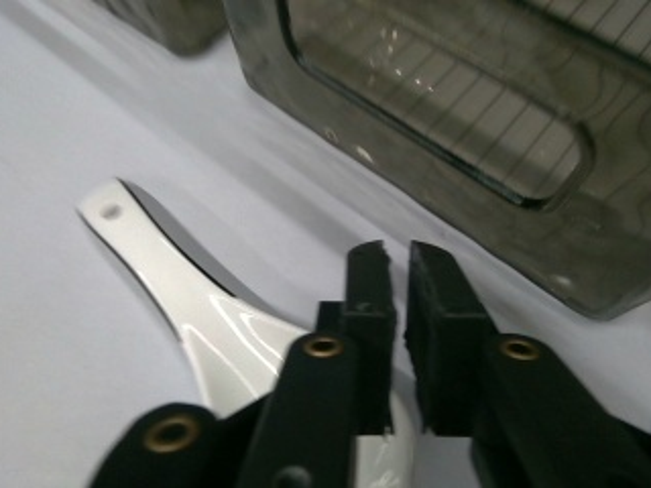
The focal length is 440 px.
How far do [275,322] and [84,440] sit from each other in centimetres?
6.3

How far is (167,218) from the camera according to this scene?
14.8 cm

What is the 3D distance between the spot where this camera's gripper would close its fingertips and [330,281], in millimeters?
25

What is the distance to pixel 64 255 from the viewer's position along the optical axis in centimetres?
14.6

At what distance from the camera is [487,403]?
6.7 cm

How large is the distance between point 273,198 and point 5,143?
0.105 metres

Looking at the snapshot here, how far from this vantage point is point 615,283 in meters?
0.102

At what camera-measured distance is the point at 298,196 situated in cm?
14.6

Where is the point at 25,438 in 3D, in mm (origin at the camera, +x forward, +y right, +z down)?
(123, -80, 52)

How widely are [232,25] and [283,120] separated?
0.113 feet

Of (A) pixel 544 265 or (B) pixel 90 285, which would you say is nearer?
(A) pixel 544 265

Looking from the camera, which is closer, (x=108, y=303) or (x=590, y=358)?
(x=590, y=358)

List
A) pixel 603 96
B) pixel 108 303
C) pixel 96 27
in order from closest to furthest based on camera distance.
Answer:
pixel 603 96 → pixel 108 303 → pixel 96 27

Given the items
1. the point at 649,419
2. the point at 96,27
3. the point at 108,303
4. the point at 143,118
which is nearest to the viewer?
the point at 649,419

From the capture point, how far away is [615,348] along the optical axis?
0.381ft

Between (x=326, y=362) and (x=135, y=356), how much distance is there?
0.278 feet

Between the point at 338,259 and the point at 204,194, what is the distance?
0.051 m

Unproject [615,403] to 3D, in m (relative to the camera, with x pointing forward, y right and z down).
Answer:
(0.111, 0.076, 0.042)

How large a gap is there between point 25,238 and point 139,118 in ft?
0.184

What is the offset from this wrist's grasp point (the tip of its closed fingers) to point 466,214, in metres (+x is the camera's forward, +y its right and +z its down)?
(0.012, 0.025, -0.015)

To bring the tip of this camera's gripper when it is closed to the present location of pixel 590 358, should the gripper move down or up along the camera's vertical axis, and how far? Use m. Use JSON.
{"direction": "down", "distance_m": 0.025}

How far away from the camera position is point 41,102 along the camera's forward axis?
0.176 metres

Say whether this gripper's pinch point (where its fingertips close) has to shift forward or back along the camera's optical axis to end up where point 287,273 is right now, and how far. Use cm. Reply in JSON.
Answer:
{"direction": "forward", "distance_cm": 2.3}

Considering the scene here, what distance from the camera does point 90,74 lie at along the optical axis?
0.589ft

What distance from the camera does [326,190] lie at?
14.7 cm

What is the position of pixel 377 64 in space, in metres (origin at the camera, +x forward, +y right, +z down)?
(0.167, 0.020, -0.069)
